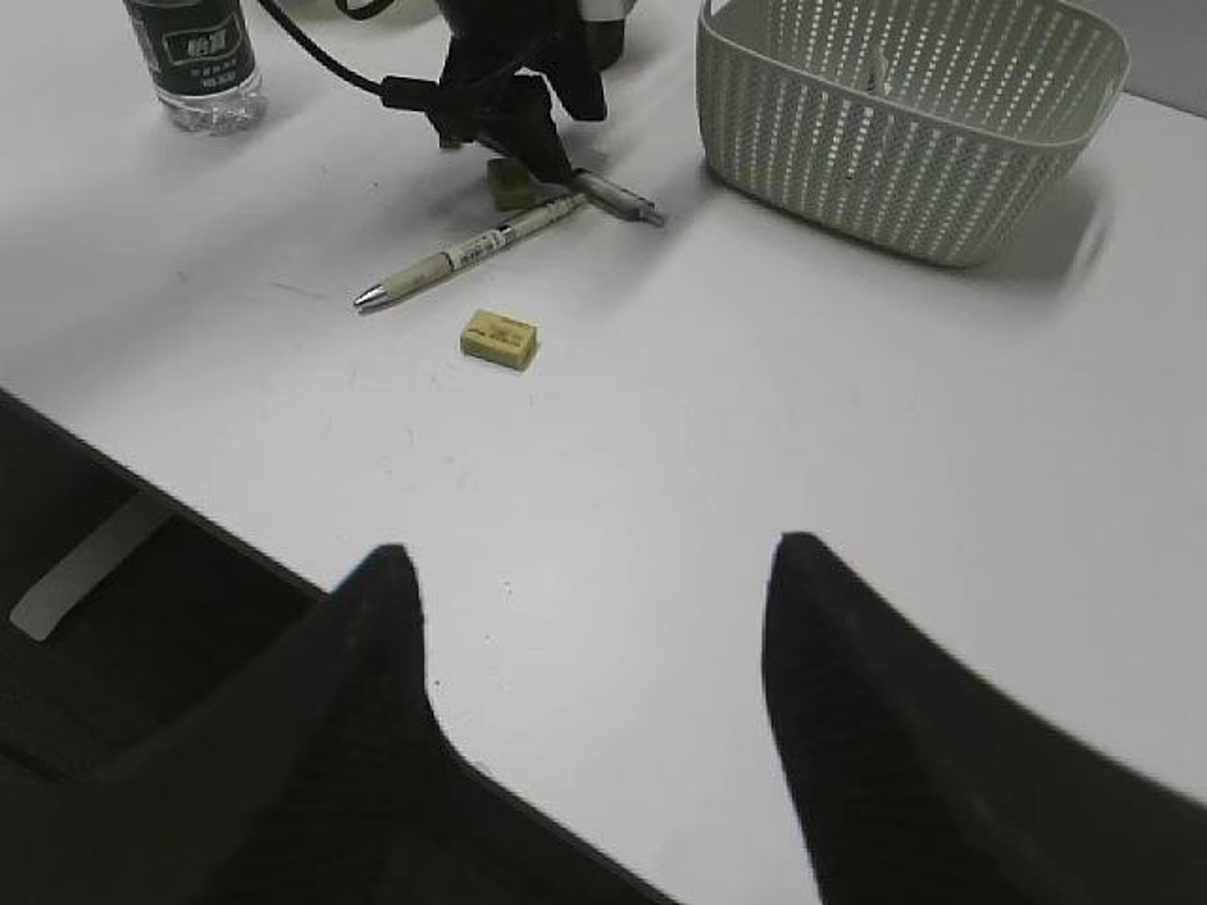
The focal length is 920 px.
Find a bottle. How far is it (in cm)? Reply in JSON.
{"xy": [195, 42], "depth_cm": 49.8}
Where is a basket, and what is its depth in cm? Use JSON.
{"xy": [908, 123], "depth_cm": 43.7}
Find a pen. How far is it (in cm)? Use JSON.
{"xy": [462, 255], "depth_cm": 47.8}
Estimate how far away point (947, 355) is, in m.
0.459
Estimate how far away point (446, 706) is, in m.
0.341
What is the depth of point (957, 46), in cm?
54.7
